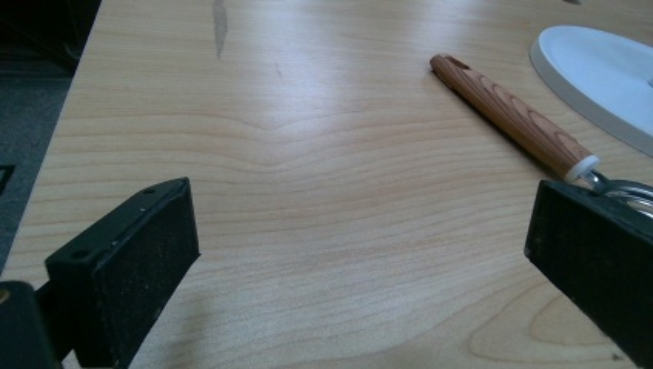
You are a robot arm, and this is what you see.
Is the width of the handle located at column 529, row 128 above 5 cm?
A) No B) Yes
A
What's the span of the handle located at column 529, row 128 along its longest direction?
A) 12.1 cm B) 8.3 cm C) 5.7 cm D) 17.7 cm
A
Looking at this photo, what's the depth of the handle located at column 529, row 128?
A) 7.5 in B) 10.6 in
A
